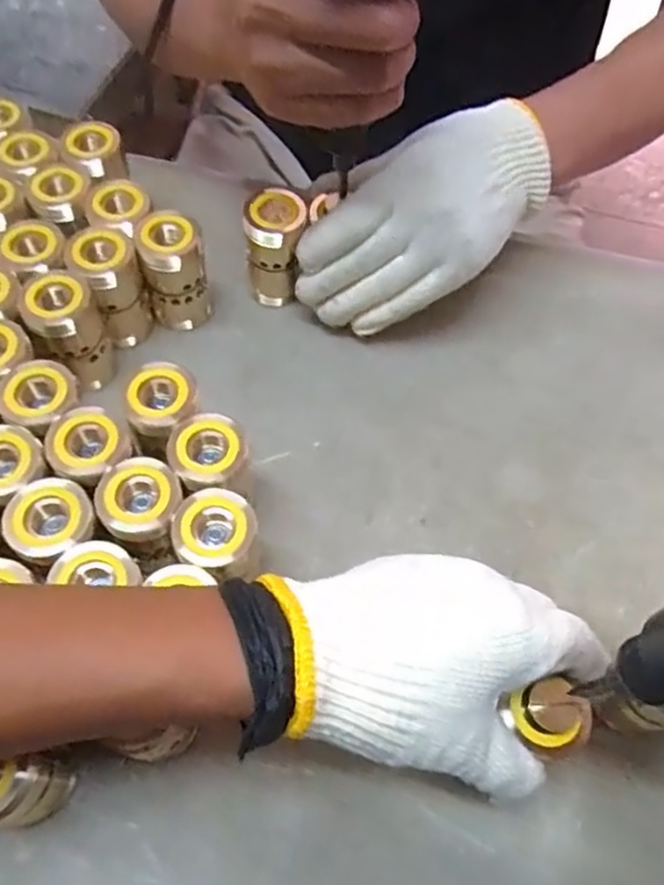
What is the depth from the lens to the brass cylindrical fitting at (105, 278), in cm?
42.7
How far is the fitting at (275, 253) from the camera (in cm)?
45.2
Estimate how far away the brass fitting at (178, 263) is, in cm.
43.5
